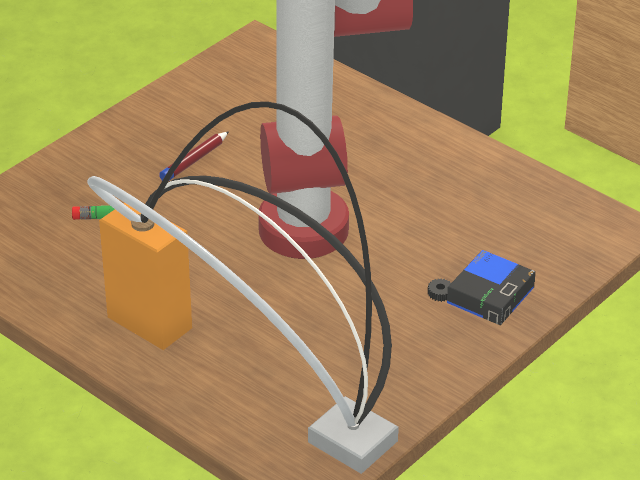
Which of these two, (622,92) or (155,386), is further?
(622,92)

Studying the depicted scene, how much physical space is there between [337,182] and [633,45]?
1.742m

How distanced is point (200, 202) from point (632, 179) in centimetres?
177.6

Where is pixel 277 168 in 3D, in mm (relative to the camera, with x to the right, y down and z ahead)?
(-51, -86, 2407)

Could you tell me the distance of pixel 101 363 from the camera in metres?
2.342

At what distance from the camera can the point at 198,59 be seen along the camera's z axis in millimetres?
2827

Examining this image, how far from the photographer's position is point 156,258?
2268mm

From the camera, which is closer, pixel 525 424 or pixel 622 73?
pixel 525 424

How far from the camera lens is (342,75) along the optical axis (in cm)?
279.8

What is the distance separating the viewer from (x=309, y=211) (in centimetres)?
246.8

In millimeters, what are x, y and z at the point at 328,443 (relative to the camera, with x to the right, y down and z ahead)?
(9, 226, 2215)

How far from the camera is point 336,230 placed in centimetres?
248.2

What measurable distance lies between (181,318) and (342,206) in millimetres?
281

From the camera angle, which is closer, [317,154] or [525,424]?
[317,154]

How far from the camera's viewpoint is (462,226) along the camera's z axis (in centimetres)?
254.0

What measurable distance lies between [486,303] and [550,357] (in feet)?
4.525

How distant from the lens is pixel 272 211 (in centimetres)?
250.7
